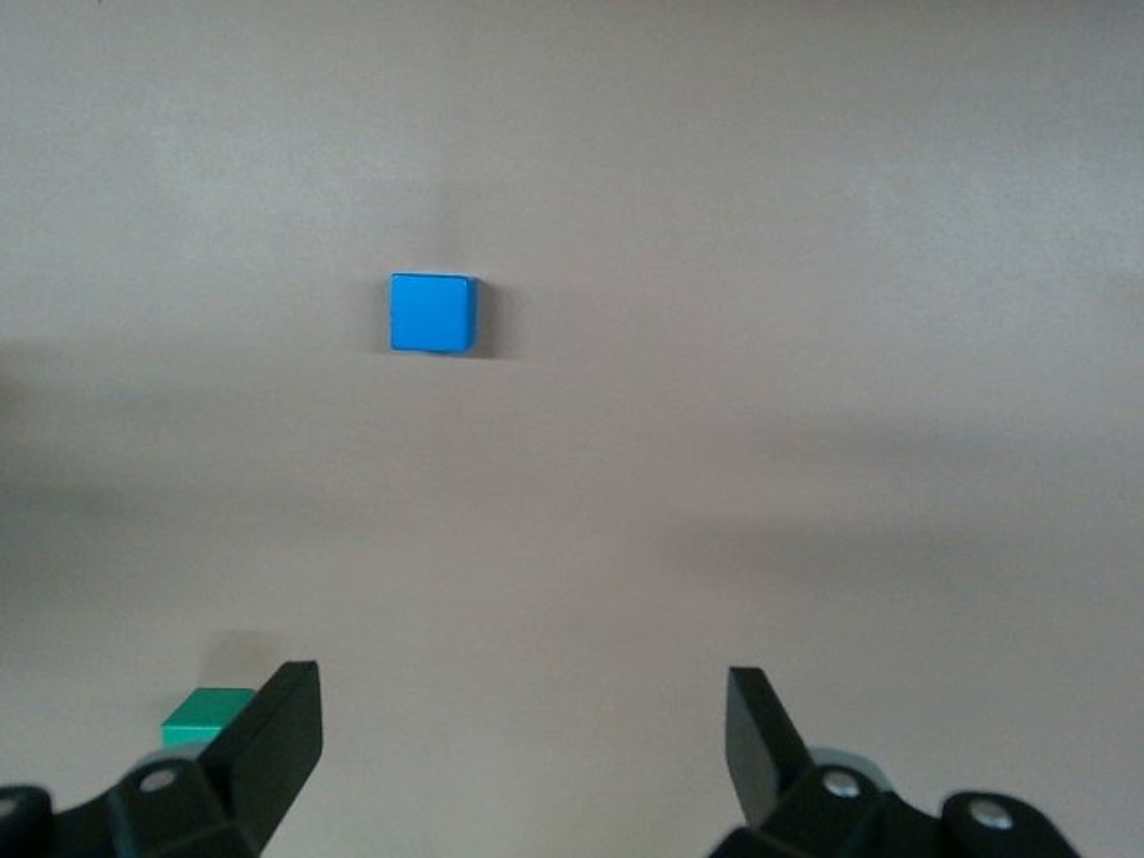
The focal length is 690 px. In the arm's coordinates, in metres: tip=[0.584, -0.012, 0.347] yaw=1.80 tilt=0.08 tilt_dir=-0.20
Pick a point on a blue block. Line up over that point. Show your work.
Blue block: pixel (433, 315)
Going straight down, the gripper lands at: (573, 423)
Gap right in the picture ≈ -0.086 m
Gap up in the picture ≈ 0.080 m
Picture right, in the arm's axes = (cos(yaw), sin(yaw)) = (cos(1.80), sin(1.80)) = (-0.227, 0.974)
Picture up, in the arm's axes = (-sin(yaw), cos(yaw)) = (-0.974, -0.227)
Move = gap right × picture right + gap up × picture up = -0.086 × (-0.227, 0.974) + 0.080 × (-0.974, -0.227) = (-0.058, -0.102) m
Goal = tip + move = (0.584, -0.012) + (-0.058, -0.102) = (0.526, -0.114) m
Length of the move = √((-0.058)² + (-0.102)²) = 0.117 m
Lined up already (within 0.02 m)? 0.117 ≥ 0.02, so no
